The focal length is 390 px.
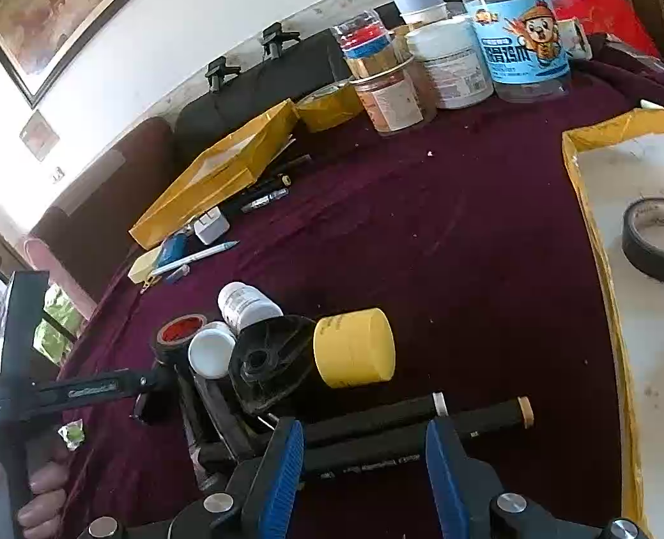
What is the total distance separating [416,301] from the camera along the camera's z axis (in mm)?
241

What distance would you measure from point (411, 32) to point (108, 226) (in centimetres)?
139.2

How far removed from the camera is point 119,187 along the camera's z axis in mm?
1467

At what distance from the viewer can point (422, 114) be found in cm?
43.3

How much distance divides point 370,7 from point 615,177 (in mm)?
1565

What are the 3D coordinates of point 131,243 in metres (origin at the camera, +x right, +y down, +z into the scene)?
(-0.825, -0.131, 1.473)

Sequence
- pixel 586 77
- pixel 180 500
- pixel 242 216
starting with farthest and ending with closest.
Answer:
pixel 242 216 → pixel 586 77 → pixel 180 500

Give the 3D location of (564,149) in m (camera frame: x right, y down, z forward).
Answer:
(0.160, -0.091, 0.234)

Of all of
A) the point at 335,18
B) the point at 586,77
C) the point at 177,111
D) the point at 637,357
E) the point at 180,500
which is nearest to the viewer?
the point at 637,357

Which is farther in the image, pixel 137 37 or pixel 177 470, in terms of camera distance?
pixel 137 37

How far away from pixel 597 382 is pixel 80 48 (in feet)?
8.06

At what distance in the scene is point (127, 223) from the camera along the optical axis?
1.48 m

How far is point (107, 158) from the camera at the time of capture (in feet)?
4.91

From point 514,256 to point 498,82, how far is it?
0.28 meters

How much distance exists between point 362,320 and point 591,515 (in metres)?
0.14

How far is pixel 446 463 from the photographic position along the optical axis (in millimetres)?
84

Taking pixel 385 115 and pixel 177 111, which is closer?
pixel 385 115

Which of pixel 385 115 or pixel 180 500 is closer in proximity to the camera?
pixel 180 500

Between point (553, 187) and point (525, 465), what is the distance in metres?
0.21

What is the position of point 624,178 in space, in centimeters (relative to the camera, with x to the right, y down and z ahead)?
(20.9, -7.6, 22.4)

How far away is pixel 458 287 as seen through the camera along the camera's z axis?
23.3 centimetres

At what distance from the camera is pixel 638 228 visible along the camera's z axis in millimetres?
186

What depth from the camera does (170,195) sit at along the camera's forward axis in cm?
63.7
